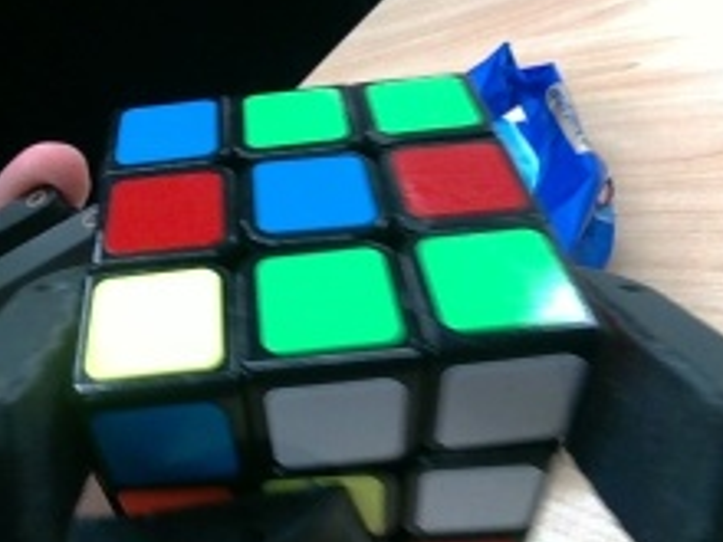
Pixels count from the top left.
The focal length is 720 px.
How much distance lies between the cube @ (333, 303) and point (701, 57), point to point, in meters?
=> 0.306 meters.
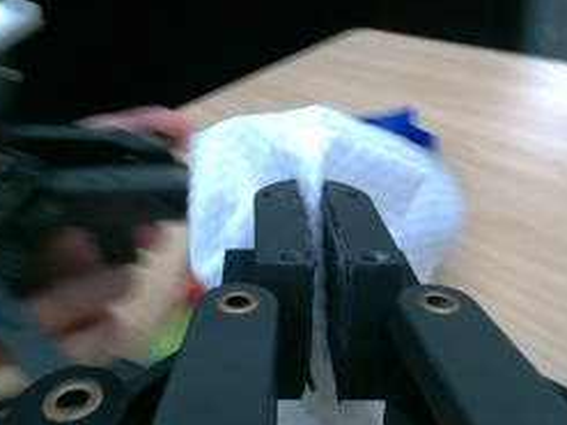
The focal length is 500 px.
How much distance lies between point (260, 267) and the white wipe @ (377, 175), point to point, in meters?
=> 0.056 meters.
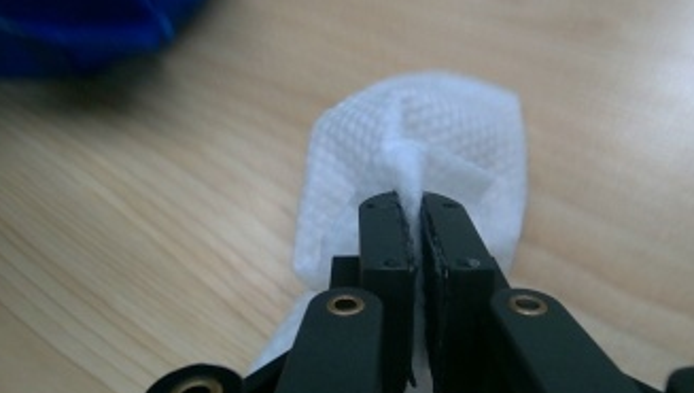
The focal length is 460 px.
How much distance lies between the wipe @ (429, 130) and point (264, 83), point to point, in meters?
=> 0.083 meters.
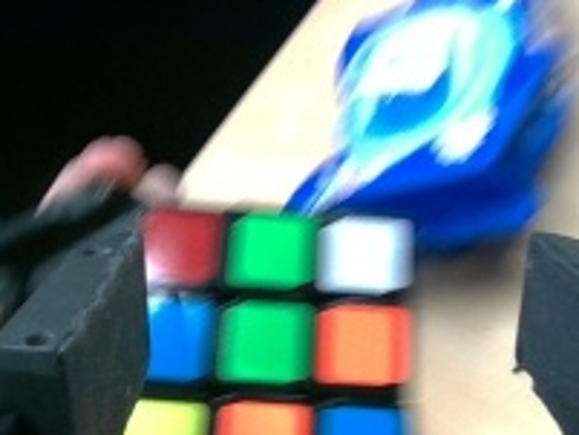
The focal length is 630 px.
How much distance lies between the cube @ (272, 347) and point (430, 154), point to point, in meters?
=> 0.119 meters.
